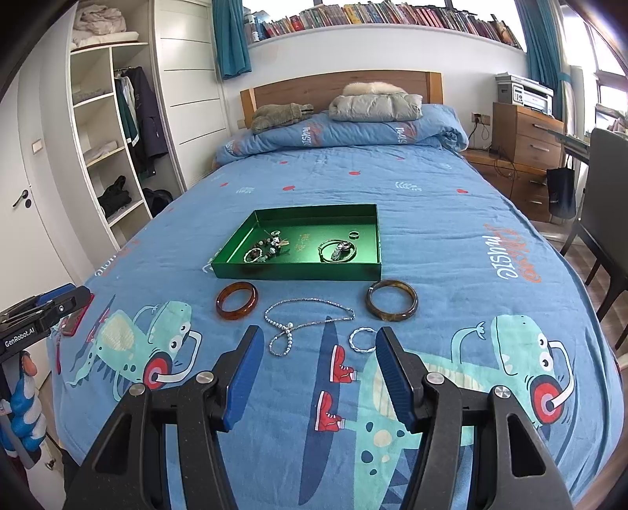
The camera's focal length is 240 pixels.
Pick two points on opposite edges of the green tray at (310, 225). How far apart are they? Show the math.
Actual span ~ 30.6 cm
Edges: (226, 243), (379, 243)
Span in pixels = 379 - 226 = 153 px
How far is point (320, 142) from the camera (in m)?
1.258
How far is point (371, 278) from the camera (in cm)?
36.9
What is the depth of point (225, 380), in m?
0.074
